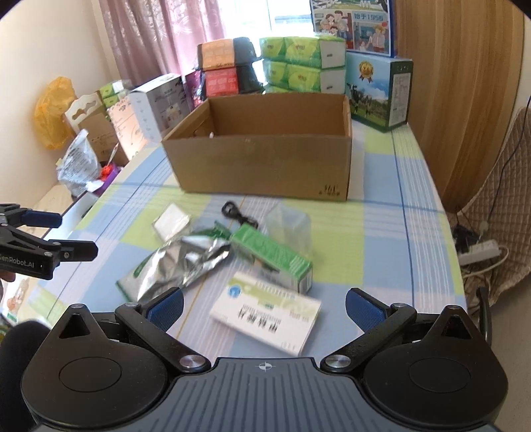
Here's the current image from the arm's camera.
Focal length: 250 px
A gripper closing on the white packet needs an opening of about 5.9 cm.
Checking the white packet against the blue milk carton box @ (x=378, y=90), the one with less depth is the white packet.
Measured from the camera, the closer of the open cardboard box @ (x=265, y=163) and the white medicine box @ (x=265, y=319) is the white medicine box.
